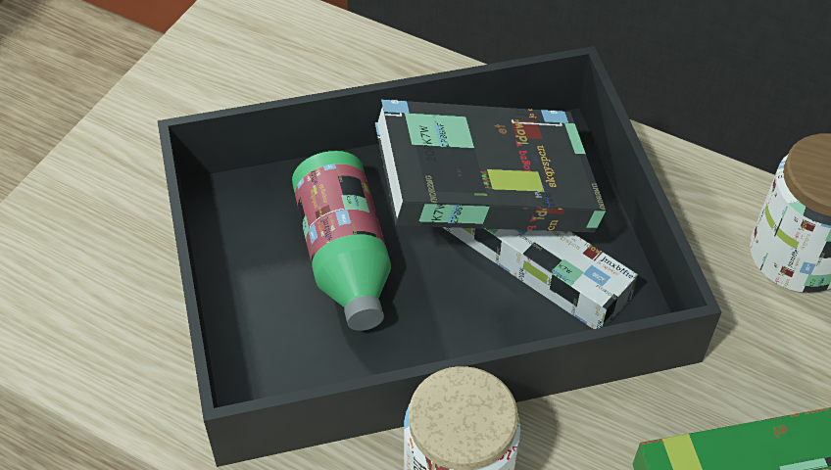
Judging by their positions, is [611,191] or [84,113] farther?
[84,113]

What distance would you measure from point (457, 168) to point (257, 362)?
0.227 m

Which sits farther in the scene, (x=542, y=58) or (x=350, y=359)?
(x=542, y=58)

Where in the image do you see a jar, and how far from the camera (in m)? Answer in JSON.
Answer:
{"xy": [462, 423], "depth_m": 0.808}

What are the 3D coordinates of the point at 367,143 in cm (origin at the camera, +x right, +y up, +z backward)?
(-4.4, 8.5, -110.1)

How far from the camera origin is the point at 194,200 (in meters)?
1.062

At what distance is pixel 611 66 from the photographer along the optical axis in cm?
144.0

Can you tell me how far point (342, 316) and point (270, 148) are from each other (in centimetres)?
18.4

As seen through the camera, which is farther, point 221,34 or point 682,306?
point 221,34

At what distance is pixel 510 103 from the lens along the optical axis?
1105 millimetres

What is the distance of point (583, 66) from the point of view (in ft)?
3.571

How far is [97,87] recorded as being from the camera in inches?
80.88

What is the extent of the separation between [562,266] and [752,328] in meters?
0.169

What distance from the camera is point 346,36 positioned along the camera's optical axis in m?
1.195

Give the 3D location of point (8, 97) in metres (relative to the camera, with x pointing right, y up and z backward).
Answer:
(-0.704, 0.238, -2.039)

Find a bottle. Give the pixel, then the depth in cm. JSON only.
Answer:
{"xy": [343, 234], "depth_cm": 96.1}

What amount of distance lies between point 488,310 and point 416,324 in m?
0.062

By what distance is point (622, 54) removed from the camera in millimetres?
1416

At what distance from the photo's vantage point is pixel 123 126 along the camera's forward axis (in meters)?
1.119
